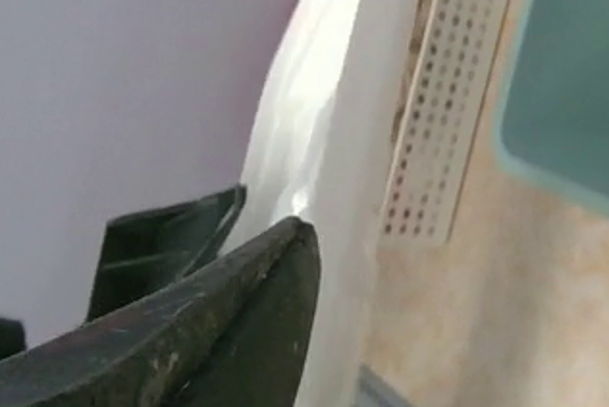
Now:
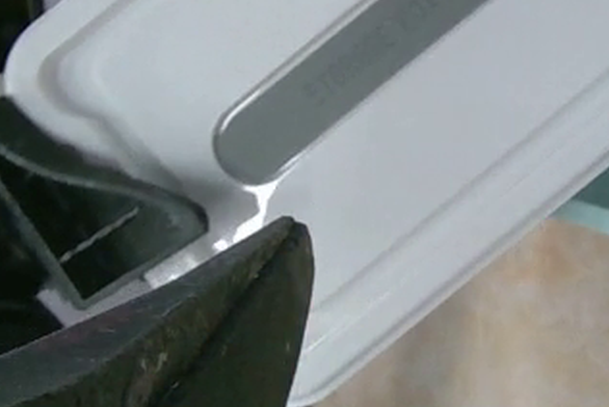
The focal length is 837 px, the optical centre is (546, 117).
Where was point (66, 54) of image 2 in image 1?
moved
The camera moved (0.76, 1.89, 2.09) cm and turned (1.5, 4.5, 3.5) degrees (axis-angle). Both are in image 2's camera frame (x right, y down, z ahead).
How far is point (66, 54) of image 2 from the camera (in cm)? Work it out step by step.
In image 1: it moved, so can't triangulate
Depth ≈ 36.8 cm
